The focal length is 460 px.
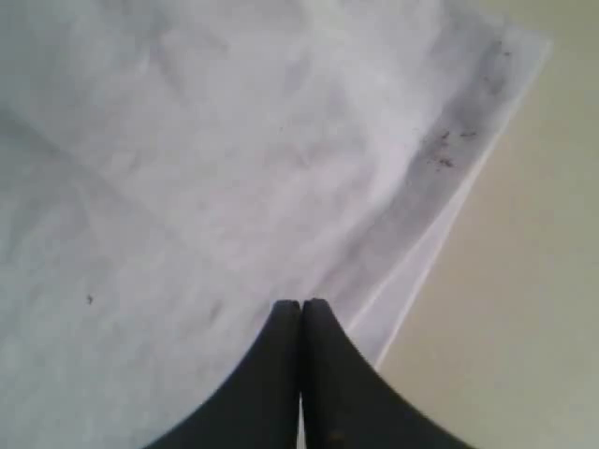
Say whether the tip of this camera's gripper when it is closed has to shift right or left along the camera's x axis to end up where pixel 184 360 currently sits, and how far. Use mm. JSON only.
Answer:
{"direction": "left", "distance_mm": 50}

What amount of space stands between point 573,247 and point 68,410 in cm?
22.8

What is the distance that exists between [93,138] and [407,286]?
0.153 metres

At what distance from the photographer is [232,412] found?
2.73 inches

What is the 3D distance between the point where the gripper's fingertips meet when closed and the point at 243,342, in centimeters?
8.8

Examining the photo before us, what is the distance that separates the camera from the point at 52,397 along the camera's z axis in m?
0.199

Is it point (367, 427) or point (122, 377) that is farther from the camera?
point (122, 377)

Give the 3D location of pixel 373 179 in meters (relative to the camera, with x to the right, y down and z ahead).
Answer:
(0.034, -0.012, 0.204)

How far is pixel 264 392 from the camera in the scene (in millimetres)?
75

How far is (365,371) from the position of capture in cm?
8.2

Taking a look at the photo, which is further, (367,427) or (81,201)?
(81,201)

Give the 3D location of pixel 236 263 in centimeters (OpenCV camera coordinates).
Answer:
(-2.7, 2.5, 20.2)

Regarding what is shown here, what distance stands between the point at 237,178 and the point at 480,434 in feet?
0.494

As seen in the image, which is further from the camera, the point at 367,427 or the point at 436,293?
the point at 436,293

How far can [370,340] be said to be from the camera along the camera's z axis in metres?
0.200

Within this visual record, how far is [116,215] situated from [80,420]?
88mm

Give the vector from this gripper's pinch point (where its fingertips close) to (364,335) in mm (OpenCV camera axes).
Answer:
(27, 22, 80)

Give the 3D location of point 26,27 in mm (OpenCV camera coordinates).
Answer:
(-123, -81, 210)

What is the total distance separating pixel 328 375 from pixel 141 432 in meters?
0.153

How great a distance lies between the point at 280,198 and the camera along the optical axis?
0.204m

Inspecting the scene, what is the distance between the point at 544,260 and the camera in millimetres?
201

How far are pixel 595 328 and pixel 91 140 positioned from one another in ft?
0.768

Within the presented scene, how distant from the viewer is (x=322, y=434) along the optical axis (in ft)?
0.215

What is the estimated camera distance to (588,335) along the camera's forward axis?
19.9cm

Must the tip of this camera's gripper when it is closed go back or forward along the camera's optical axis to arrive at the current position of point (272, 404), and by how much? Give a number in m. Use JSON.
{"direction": "back", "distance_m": 0.048}
